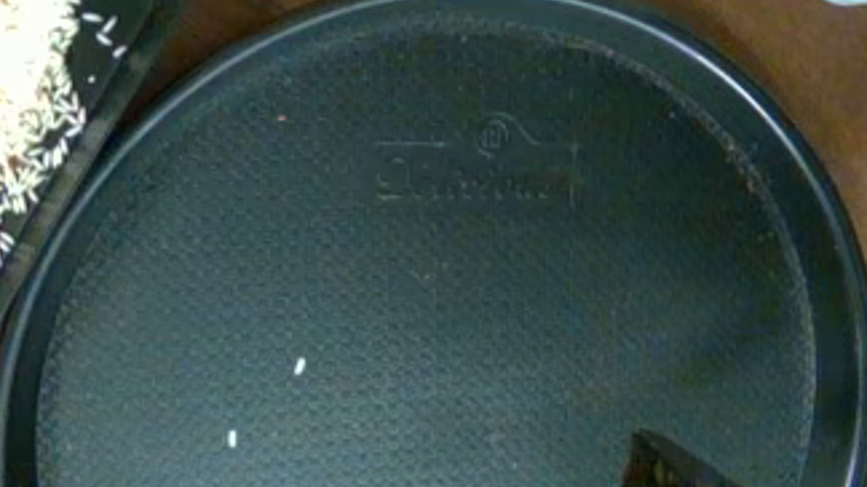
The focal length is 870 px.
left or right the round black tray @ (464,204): right
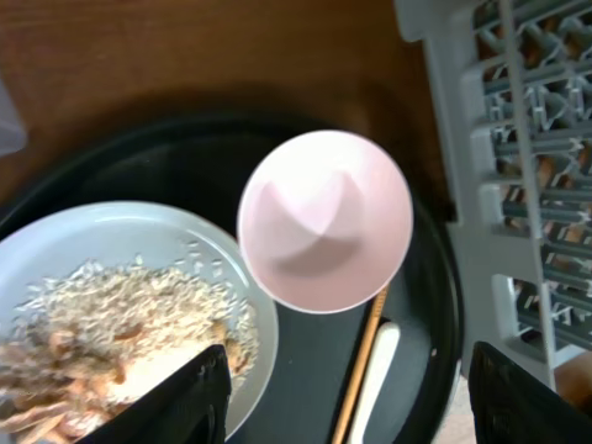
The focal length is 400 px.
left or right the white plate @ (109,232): left
